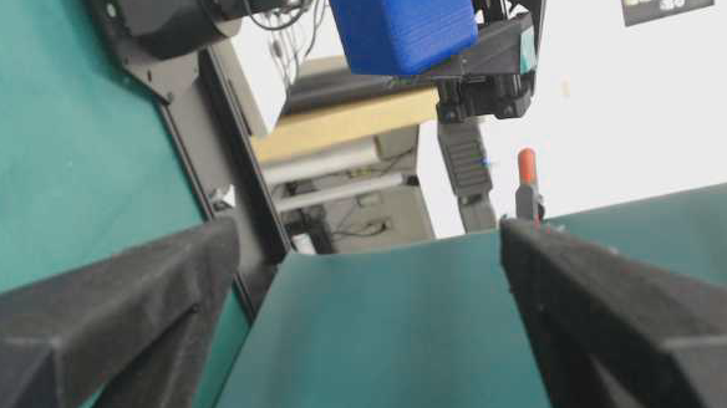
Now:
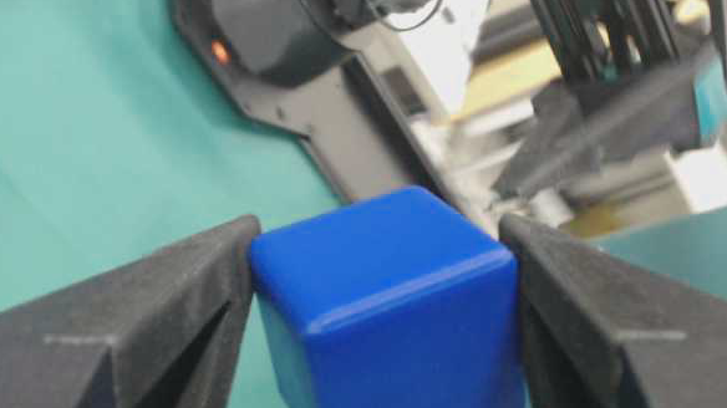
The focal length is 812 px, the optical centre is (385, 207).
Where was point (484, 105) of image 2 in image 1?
[276, 156]
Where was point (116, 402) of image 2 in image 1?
on the gripper
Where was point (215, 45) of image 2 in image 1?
[108, 4]
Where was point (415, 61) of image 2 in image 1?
[246, 80]
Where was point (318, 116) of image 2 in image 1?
[177, 89]
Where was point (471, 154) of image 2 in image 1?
hidden
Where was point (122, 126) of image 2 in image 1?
[27, 45]
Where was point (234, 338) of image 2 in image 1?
on the gripper
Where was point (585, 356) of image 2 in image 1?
on the gripper
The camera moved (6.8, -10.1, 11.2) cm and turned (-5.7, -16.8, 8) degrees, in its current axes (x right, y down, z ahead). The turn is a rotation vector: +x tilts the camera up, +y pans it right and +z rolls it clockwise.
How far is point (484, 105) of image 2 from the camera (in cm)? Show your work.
Same point in image 1: (276, 156)
Lens distortion: small
With the camera's turn undone = (276, 156) rotated by (5.7, 16.8, -8) degrees = (503, 73)
Shift in y = 73 - 105 = -32 px
Pixels from centre = 73 - 207 = -134 px
Depth = (focal length × move down - pixels from centre × move ahead) / shift = (812 × (-10.1) - (-134) × 11.2) / (-32) = (-8201.2 - (-1500.8)) / (-32) = -6700.4 / (-32) = 209.4 cm
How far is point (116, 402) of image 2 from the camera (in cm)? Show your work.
Same point in image 1: it moves with the camera, so can't triangulate
Depth ≈ 9.1 cm
